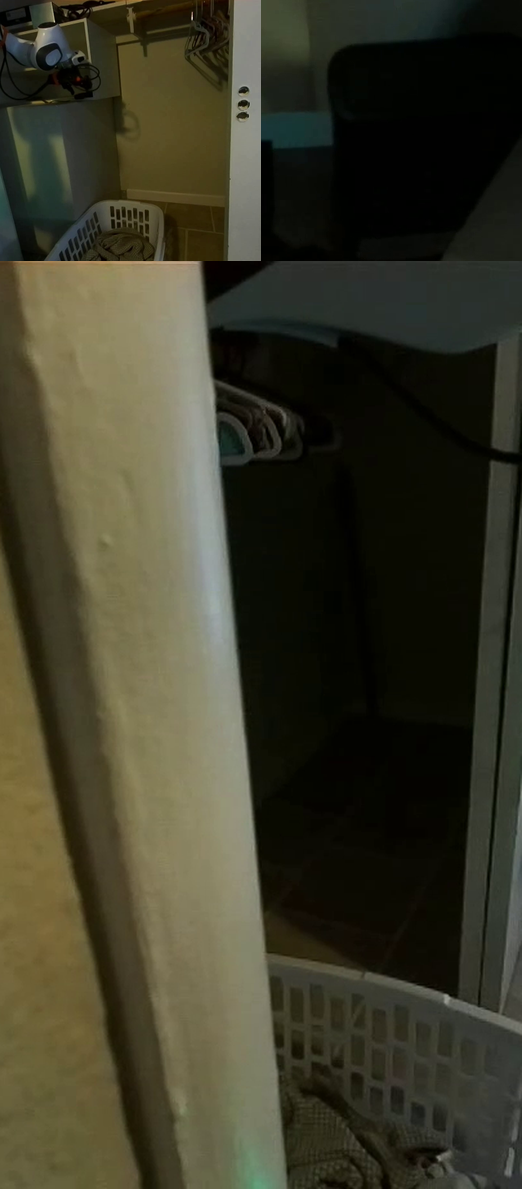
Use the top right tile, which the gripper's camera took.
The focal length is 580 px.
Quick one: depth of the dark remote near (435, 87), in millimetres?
143

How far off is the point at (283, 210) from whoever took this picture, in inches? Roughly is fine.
9

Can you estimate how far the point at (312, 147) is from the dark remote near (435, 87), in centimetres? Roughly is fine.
6

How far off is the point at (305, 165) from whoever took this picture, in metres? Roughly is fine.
0.20

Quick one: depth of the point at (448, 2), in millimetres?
155

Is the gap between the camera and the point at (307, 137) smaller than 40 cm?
yep

